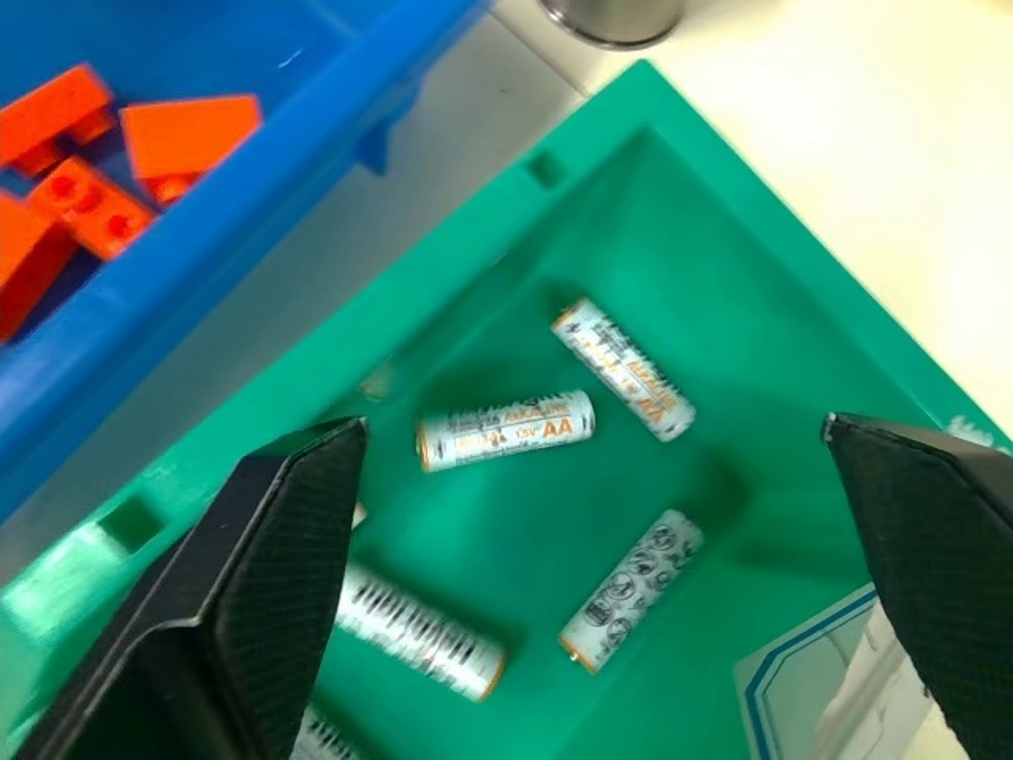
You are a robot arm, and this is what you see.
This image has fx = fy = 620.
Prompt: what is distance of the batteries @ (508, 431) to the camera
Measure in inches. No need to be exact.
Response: 7 inches

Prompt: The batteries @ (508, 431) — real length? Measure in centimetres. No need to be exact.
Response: 6 centimetres

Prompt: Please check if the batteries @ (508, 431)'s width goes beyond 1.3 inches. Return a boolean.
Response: False

